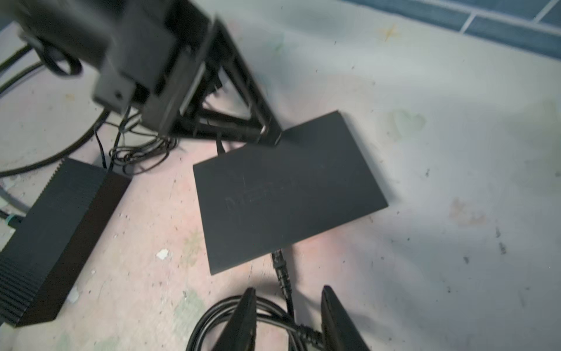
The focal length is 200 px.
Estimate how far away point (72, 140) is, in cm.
26.2
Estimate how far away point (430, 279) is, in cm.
16.7
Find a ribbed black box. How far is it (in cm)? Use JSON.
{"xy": [53, 242], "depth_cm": 18.7}
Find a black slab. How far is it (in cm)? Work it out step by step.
Location: (275, 195)
Edge pixels: (202, 220), (363, 158)
Size in pixels = sqrt((363 - 202)^2 + (220 - 158)^2) = 173 px
True size ≈ 15.6 cm
Depth = focal length * true size / size in pixels = 200 * 15.6 / 173 = 18.0 cm
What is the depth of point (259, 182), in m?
0.18
